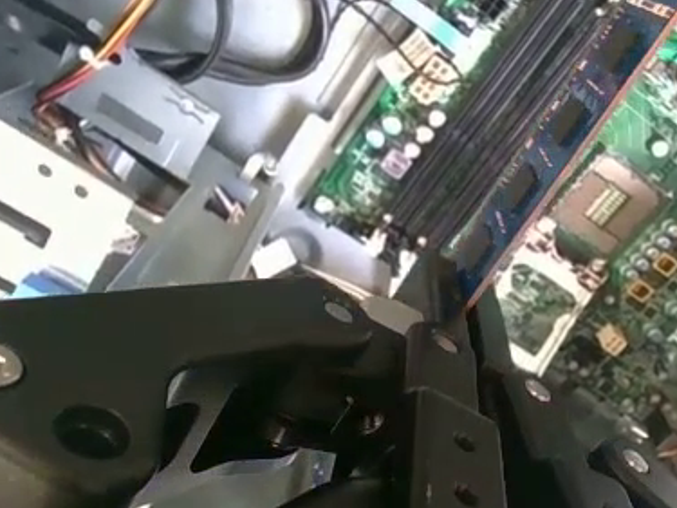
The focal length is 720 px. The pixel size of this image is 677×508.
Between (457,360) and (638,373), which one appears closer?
(457,360)

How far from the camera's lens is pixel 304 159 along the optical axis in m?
0.35

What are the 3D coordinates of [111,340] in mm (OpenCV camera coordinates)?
(-26, 10, 84)

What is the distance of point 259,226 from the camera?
0.976 ft

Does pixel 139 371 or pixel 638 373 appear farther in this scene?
pixel 638 373

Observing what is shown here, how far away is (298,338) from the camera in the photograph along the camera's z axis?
0.324 ft

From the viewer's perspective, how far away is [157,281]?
237mm

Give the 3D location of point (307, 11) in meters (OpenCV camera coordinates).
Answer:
(-0.013, -0.107, 0.331)

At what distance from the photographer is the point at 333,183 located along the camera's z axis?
1.137 ft

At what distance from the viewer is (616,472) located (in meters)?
0.10

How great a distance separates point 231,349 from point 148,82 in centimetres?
22.3

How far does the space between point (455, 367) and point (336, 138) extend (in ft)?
0.81

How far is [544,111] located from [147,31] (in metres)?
0.18

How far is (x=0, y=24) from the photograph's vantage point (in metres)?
0.29

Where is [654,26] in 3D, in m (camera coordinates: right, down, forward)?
(0.057, -0.041, 0.127)

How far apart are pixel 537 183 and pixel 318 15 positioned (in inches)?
8.27

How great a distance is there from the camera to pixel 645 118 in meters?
0.32

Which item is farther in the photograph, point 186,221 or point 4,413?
point 186,221

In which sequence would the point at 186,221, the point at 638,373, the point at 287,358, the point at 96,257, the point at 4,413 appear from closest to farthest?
the point at 4,413, the point at 287,358, the point at 96,257, the point at 186,221, the point at 638,373

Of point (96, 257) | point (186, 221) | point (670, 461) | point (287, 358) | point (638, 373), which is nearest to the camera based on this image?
point (287, 358)

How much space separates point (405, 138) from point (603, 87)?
0.20m

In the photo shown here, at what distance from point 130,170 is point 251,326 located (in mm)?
273

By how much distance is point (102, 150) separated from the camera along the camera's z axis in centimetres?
33.8
